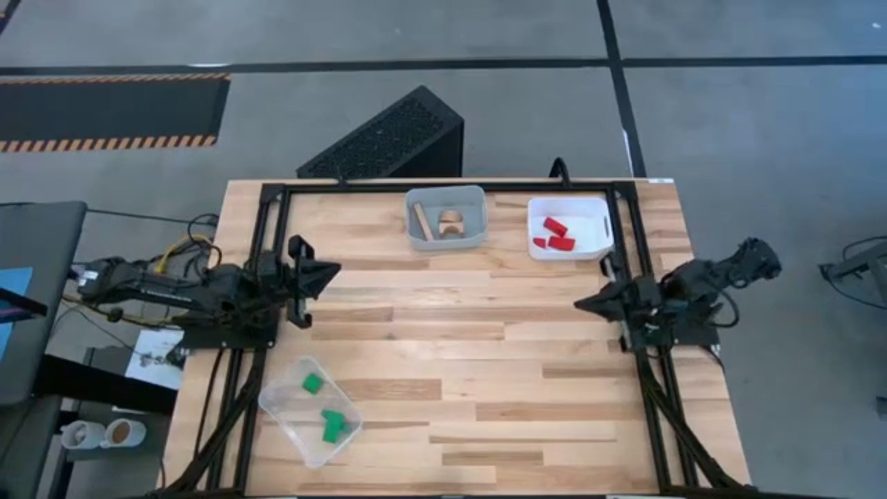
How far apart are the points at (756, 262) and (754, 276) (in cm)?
11.2
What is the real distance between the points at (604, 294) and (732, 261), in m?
0.277
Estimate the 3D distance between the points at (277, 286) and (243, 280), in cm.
6.1
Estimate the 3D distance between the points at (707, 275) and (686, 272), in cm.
3.4
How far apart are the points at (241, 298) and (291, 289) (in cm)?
9.0
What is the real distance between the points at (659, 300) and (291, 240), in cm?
67.1
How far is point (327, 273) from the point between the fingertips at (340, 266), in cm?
2.6
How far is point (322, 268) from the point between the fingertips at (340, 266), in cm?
3.3
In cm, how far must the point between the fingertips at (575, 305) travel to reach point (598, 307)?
3.8
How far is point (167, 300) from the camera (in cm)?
87.2
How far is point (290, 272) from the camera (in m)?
0.825
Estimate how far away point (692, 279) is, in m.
0.723
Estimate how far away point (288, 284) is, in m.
0.806
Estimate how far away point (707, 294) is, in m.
0.776
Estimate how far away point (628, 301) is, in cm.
80.6
